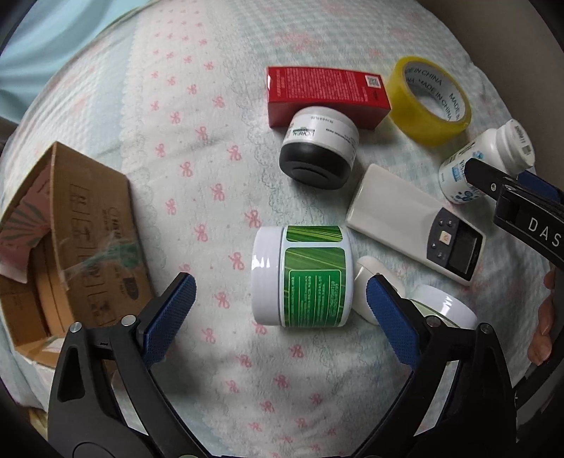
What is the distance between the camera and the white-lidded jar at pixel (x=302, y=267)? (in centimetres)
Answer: 12.4 centimetres.
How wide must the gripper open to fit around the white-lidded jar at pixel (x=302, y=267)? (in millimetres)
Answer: 60 millimetres.
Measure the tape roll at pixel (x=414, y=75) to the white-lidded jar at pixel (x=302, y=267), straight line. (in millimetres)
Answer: 236 millimetres.
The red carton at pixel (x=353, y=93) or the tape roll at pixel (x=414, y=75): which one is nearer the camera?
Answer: The red carton.
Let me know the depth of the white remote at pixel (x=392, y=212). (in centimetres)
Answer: 16.6 centimetres.
